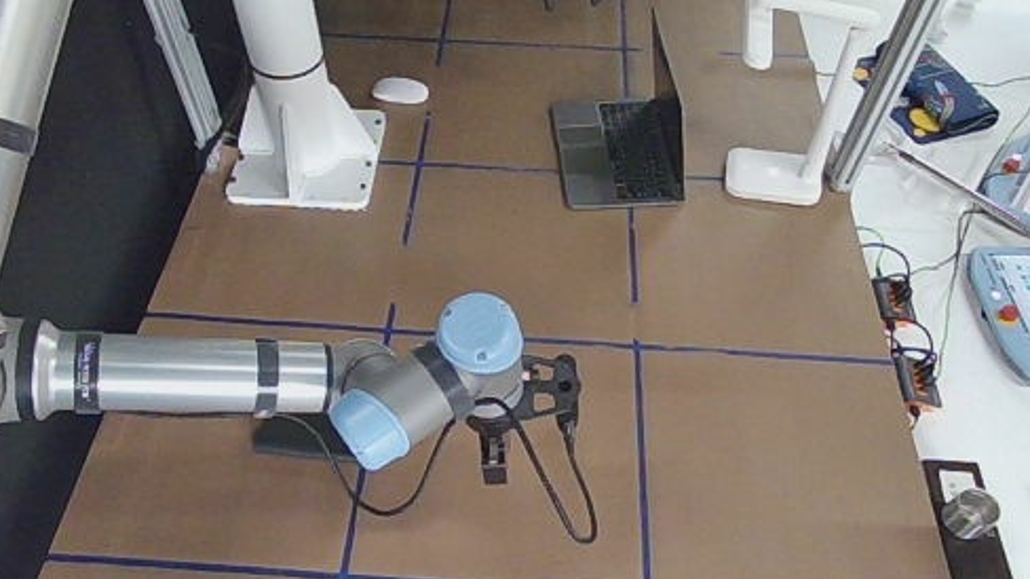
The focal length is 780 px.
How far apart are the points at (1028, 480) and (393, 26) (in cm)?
149.6
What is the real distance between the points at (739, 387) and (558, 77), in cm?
80.9
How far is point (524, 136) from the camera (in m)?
1.525
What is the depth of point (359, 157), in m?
1.455
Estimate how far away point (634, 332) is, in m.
1.253
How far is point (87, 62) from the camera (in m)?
1.195
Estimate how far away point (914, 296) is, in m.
1.380
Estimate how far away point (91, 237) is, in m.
1.273
